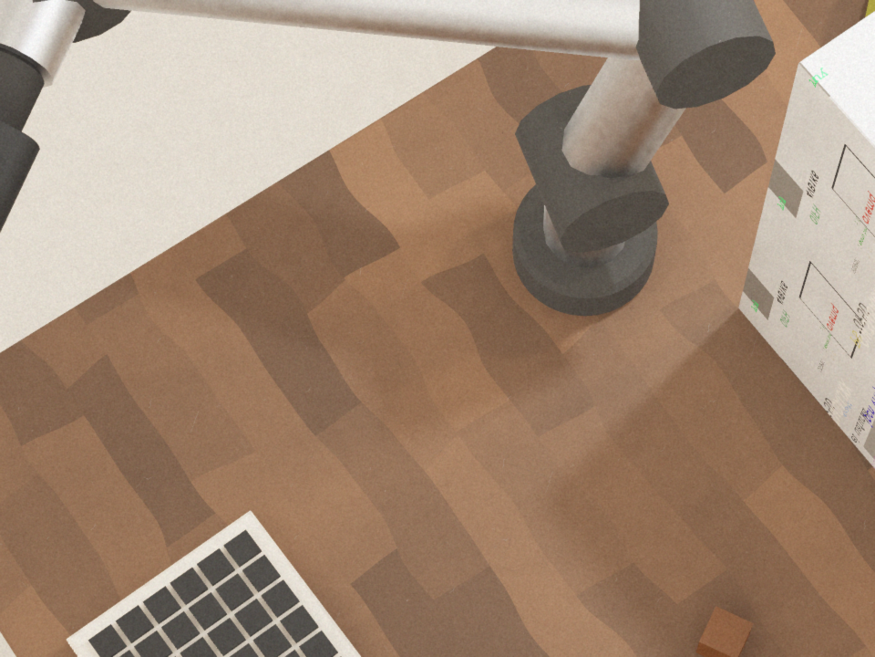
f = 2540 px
the surface at 712,117/the surface at 865,119 farther from lens:
the surface at 712,117
the cube at pixel 724,635 depth from viewpoint:
1.5 metres
distance camera to the surface at 865,453:
1.5 metres
the surface at 596,246 range from camera:
1.5 metres
